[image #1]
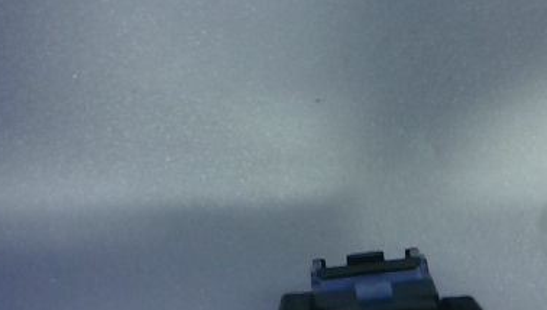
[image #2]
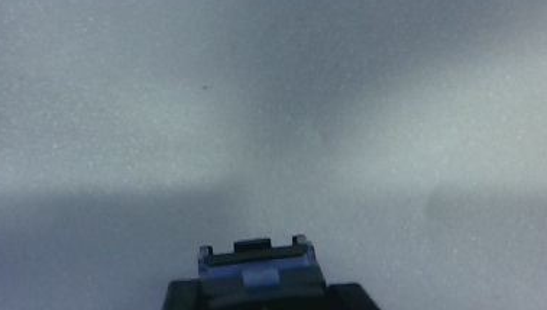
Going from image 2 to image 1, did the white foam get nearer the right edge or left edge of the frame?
right edge
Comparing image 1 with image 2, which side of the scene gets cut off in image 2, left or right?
left
